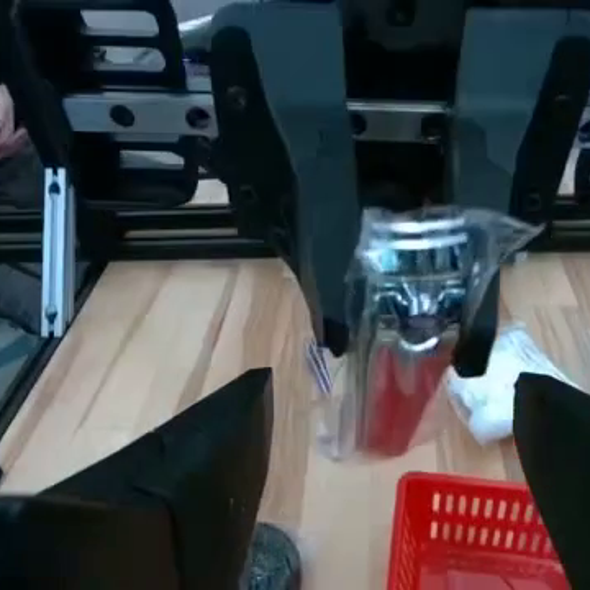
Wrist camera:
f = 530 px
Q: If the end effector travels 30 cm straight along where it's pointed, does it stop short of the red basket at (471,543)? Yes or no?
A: no
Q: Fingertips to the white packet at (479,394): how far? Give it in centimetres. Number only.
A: 27.4
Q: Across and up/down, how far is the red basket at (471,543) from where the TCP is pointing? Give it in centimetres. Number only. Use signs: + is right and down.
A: 6.3, 18.5
